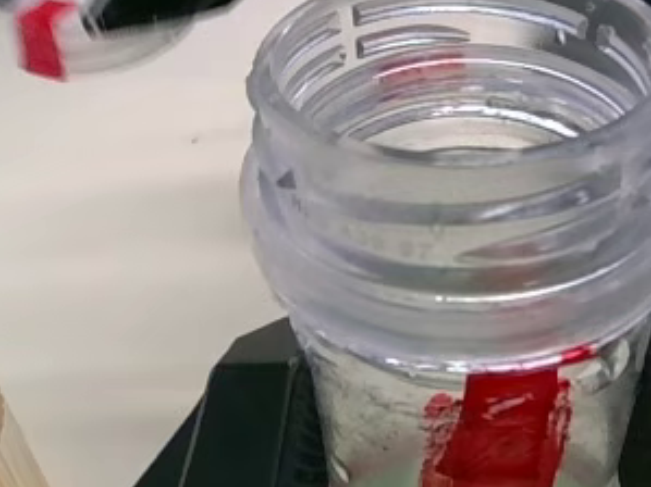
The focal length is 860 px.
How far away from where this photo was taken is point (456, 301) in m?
0.064

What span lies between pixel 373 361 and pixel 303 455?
0.036ft

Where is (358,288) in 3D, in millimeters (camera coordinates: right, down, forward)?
(3, 3, 66)

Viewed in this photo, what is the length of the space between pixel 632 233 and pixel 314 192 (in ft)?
0.079

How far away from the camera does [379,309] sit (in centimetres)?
6.6

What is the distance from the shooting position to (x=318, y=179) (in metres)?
0.063

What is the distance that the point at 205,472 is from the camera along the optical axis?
0.219ft

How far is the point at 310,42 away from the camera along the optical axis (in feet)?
0.250

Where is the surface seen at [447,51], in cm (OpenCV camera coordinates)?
(1.2, -1.8, 8.2)

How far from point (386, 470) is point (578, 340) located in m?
0.022

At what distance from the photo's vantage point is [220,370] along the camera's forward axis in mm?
77

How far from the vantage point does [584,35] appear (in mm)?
77

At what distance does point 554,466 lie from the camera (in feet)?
0.244

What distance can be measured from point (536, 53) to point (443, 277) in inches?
1.13

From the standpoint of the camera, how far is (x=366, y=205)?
0.202ft

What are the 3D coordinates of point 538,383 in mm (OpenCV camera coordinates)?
(17, 11, 67)

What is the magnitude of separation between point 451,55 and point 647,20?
19 mm
